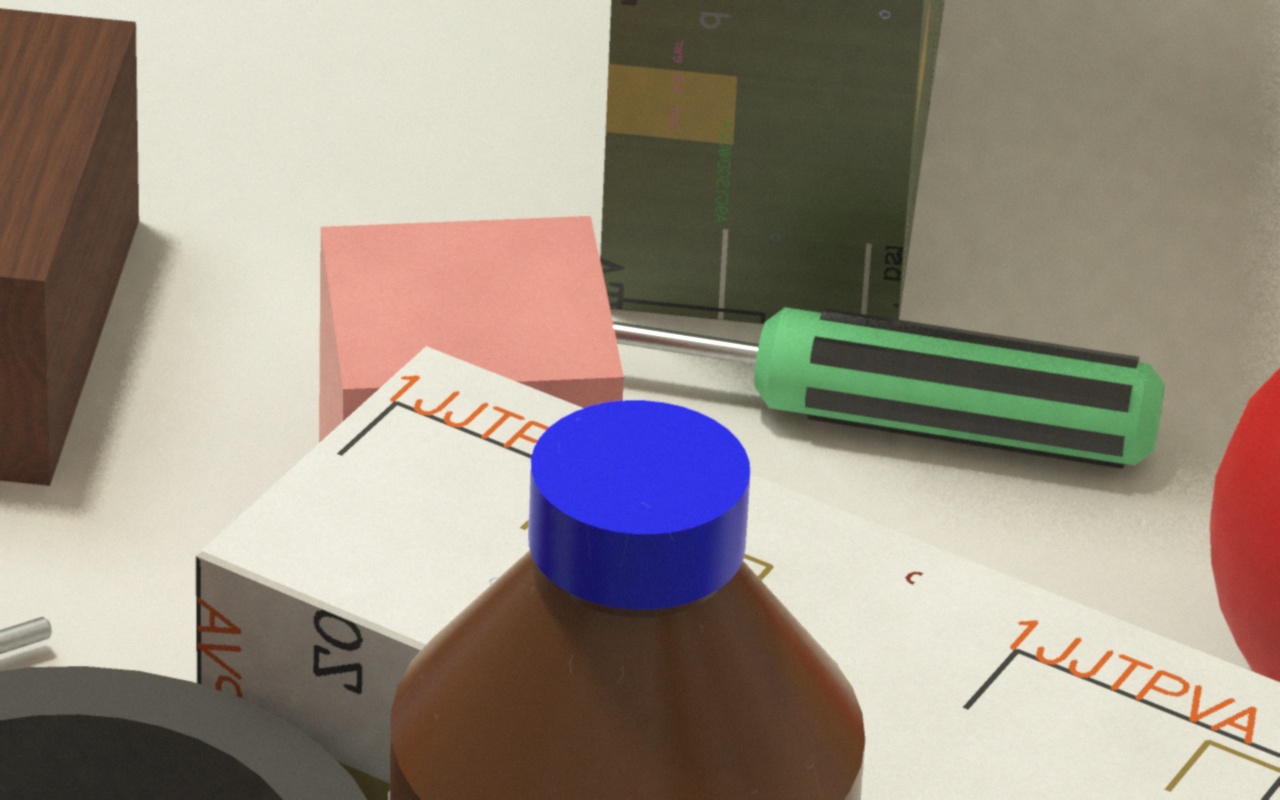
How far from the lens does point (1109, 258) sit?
1.103 meters

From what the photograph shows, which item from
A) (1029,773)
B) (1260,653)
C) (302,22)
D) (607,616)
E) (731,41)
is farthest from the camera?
(302,22)

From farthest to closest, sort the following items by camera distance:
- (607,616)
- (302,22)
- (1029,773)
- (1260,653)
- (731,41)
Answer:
(302,22) → (731,41) → (1260,653) → (1029,773) → (607,616)

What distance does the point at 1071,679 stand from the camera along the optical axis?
0.892 m

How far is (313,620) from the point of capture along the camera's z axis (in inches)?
35.53

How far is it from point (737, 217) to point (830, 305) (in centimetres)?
2.5

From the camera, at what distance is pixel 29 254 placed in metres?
1.014

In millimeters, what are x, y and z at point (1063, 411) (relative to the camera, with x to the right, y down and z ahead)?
(75, 2, 1040)

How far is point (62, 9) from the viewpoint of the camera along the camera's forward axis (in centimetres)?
115.7

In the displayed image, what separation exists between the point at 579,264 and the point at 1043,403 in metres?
0.090

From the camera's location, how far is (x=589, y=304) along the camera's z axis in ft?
3.292

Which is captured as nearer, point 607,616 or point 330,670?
point 607,616

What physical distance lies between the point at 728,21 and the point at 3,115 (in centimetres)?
13.1

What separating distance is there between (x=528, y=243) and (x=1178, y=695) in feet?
0.584

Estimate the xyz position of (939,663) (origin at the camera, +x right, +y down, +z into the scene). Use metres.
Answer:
(0.046, 0.040, 0.894)

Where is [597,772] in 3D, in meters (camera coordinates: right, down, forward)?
(-0.006, 0.051, 0.797)

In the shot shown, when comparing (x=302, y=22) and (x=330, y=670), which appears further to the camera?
(x=302, y=22)

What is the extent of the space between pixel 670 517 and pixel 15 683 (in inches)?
6.53

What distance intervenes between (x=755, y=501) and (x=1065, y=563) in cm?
11.8

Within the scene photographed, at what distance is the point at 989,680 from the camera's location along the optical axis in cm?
89.1

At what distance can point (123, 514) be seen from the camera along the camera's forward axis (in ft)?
3.375

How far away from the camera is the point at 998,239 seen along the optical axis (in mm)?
1106
